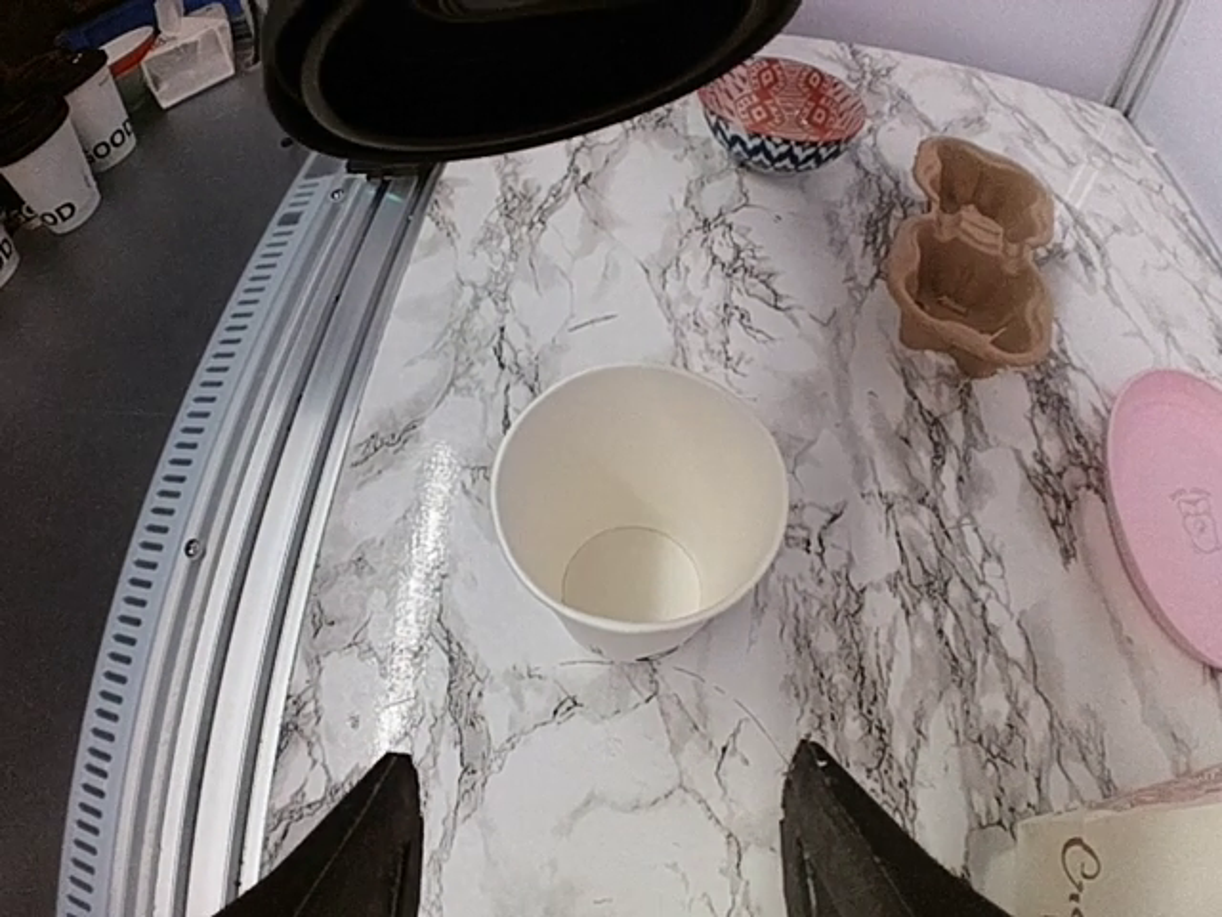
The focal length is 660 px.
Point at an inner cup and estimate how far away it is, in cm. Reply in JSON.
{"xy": [642, 497], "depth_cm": 28.0}
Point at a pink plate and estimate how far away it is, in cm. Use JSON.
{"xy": [1165, 428], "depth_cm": 31.1}
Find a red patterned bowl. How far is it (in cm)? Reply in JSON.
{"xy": [783, 115], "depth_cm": 44.0}
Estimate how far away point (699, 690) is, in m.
0.265
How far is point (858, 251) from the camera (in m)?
0.391
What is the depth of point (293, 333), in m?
0.372
